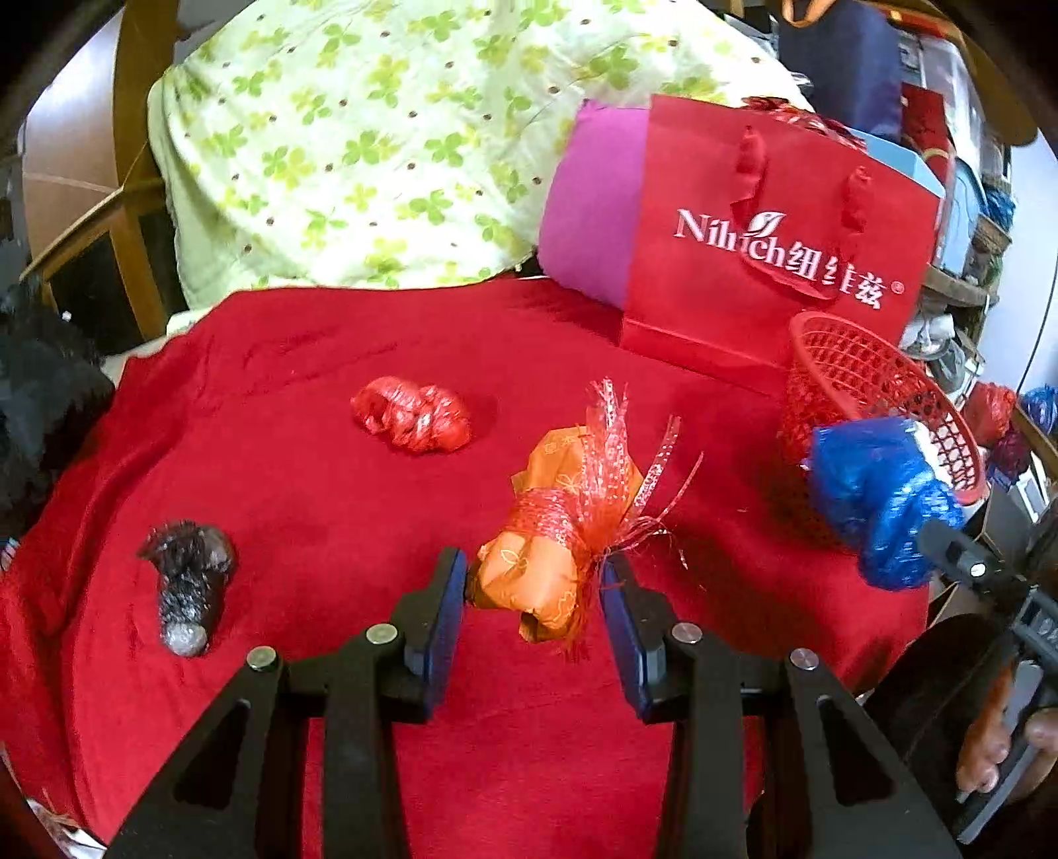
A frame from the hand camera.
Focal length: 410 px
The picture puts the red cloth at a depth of 14.1 inches.
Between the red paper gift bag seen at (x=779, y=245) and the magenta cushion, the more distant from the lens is the magenta cushion.
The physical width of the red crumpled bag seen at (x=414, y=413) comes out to 2.5 inches.
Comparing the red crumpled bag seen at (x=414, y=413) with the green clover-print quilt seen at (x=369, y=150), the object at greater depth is the green clover-print quilt.
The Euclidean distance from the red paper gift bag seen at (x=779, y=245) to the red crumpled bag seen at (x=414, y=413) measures 16.5 inches.
